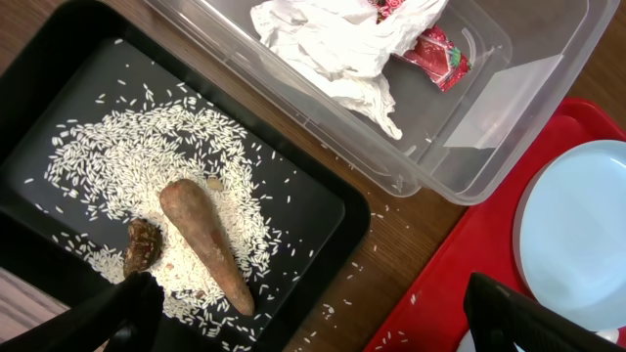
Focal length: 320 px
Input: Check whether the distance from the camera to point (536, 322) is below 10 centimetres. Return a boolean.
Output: True
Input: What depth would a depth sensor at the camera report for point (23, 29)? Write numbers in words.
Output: Twenty-five centimetres
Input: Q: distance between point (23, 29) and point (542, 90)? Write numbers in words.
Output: Thirty-eight centimetres
